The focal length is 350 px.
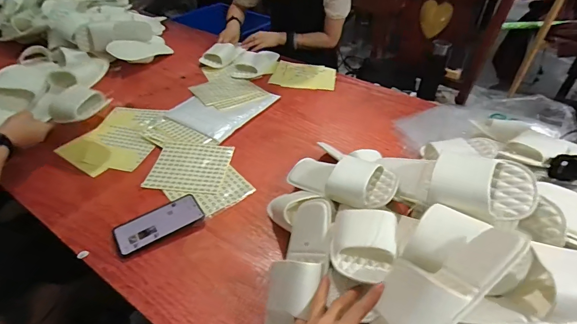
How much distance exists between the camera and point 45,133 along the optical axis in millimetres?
800

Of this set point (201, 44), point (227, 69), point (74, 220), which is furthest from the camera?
point (201, 44)

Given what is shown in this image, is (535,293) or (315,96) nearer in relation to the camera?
(535,293)

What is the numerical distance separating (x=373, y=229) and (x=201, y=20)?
4.962ft

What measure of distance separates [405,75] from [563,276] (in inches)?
40.55

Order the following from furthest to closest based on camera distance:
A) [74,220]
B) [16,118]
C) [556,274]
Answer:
1. [16,118]
2. [74,220]
3. [556,274]

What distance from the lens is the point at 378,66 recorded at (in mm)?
1374

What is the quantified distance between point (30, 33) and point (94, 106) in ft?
2.088

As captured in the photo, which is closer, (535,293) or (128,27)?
(535,293)

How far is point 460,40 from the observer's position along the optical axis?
4.101ft

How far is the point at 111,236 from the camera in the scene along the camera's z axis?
64.8 centimetres

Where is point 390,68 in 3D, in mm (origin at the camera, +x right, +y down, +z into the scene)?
(396, -362, 1355)

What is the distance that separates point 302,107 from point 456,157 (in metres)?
0.529

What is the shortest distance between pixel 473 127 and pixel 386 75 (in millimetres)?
586

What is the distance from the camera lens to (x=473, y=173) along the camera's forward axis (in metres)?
0.531

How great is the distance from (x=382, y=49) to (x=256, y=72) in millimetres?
533

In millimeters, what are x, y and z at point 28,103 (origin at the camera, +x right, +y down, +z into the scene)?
(-619, -138, 829)

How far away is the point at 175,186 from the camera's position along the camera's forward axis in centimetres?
76.2

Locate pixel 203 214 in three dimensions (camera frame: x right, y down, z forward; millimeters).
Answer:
(-168, 105, 688)

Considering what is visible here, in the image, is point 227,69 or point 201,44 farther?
point 201,44

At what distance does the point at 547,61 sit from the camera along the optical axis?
214.1 cm

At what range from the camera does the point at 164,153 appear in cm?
83.5

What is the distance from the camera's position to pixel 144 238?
2.109ft
